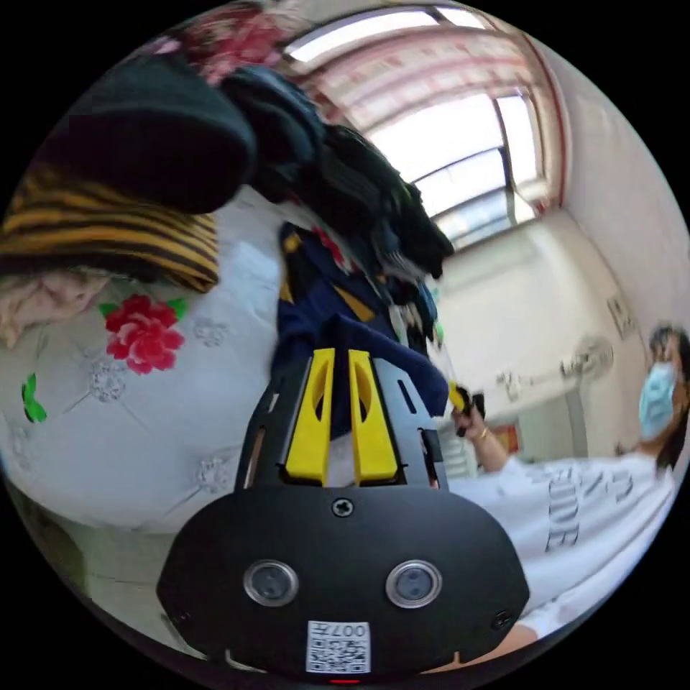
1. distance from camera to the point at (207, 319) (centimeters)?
Around 18.6 cm.
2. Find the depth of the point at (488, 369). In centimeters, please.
Estimated at 200.4 cm.
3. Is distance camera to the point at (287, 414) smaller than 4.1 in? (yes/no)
yes
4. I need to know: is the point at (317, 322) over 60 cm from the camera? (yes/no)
no
